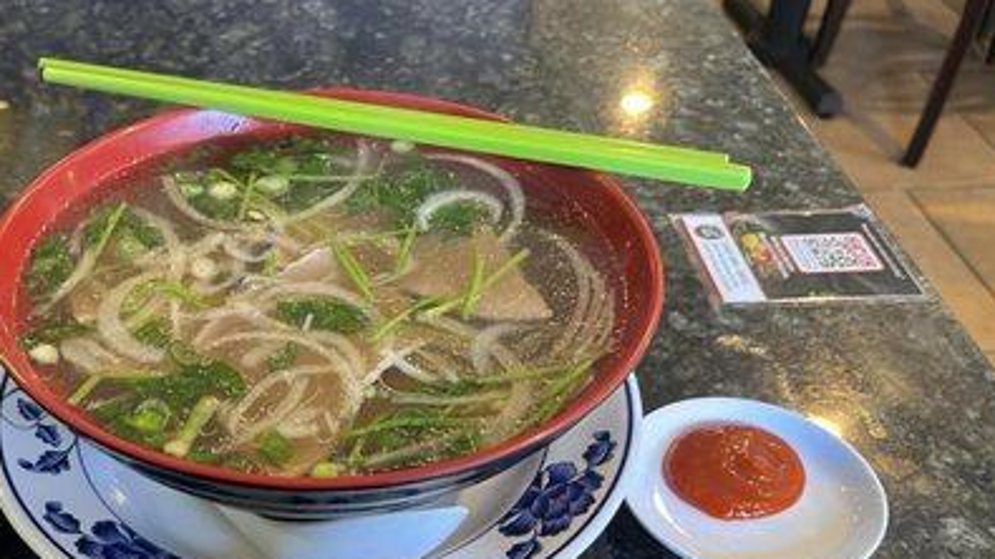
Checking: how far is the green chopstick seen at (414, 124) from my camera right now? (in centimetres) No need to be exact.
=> 57 centimetres
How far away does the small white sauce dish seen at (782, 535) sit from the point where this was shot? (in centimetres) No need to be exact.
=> 56 centimetres
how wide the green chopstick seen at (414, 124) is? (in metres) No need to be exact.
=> 0.01 metres
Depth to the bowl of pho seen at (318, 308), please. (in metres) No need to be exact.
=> 0.58 metres
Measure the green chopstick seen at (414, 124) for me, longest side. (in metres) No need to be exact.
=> 0.27 metres
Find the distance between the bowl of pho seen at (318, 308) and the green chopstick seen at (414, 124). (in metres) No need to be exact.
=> 0.08 metres
